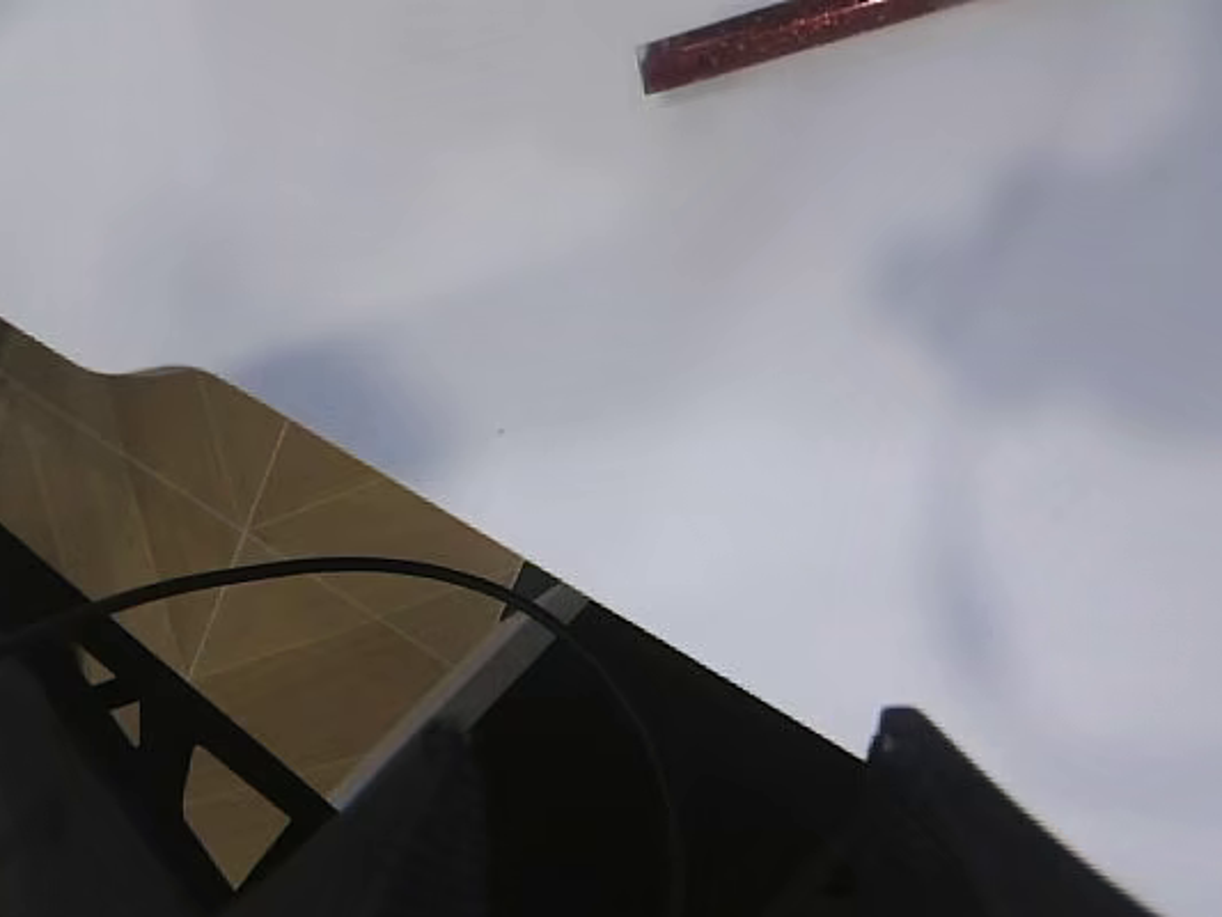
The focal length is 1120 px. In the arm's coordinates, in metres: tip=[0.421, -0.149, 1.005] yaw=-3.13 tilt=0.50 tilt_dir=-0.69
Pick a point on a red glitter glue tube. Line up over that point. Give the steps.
Red glitter glue tube: pixel (773, 33)
Spot straight below the gripper: (940, 516)
Error right in the image ~ -0.051 m
Error up in the image ~ 0.139 m
Image right, in the arm's axes = (cos(yaw), sin(yaw)) = (cos(-3.13), sin(-3.13)) = (-1.000, -0.012)
Image up, in the arm's axes = (-sin(yaw), cos(yaw)) = (0.012, -1.000)
Move = error right * image right + error up * image up = -0.051 * (-1.000, -0.012) + 0.139 * (0.012, -1.000) = (0.053, -0.138) m
Target = tip + move = (0.421, -0.149) + (0.053, -0.138) = (0.474, -0.287) m
Length of the move = sqrt(0.053**2 + (-0.138)**2) = 0.148 m
Lined up already (within 0.02 m)? 0.148 >= 0.02, so no
